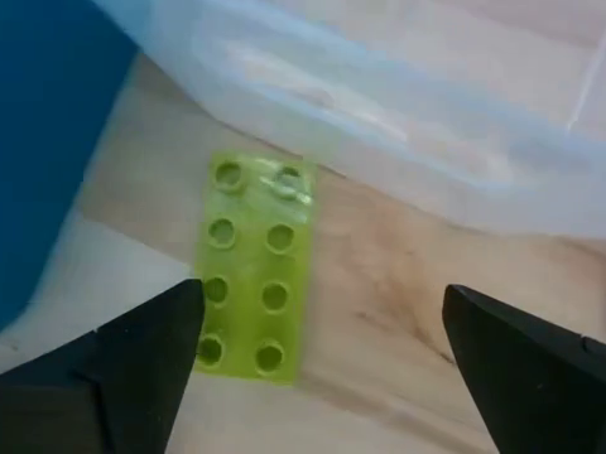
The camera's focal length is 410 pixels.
When you look at this picture and think about how far things are from the camera, which would you say is nearer, the spot at (75, 395) or the spot at (428, 414)?
Answer: The spot at (75, 395)
I need the actual distance from the spot at (493, 109) to the spot at (75, 395), not the on-screen one. Roughly is fine.
Answer: 5 inches
Depth to the spot at (208, 343), please. Roughly is fine.
Answer: 5 inches
